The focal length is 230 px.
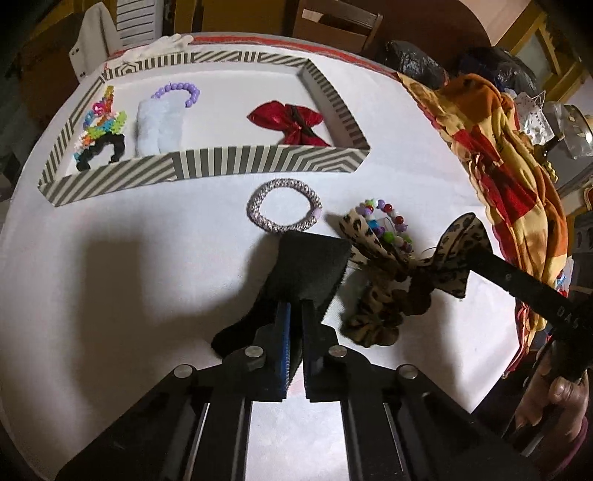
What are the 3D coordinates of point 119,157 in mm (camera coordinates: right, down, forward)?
(-169, -86, 154)

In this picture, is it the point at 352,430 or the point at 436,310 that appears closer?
the point at 352,430

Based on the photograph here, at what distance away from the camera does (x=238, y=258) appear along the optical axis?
16.5 centimetres

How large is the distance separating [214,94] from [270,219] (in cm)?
19.5

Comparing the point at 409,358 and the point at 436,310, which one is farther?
the point at 436,310

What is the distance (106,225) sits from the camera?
139 millimetres

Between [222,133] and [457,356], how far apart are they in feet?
1.172

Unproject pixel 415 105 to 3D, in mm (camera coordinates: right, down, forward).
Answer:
(285, -345, 415)

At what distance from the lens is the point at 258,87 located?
0.832ft

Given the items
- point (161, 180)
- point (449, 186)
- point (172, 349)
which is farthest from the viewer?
point (449, 186)

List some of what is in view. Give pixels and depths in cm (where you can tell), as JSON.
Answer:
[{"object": "leopard scrunchie", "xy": [374, 315], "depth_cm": 16.4}, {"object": "purple bead bracelet", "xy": [182, 90]}, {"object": "silver braided bracelet", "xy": [283, 205]}, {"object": "black cloth band", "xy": [307, 266]}, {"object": "white fluffy scrunchie", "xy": [159, 125], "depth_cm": 14.7}, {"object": "coloured bead bracelet", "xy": [389, 218]}]

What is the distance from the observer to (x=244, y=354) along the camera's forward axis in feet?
0.244

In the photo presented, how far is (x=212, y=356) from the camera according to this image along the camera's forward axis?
0.442 feet

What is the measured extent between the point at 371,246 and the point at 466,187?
32.4 centimetres

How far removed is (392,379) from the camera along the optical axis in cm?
6.5

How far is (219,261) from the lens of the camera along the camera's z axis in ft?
0.525

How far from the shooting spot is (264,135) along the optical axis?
0.719 ft

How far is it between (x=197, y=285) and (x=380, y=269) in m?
0.144
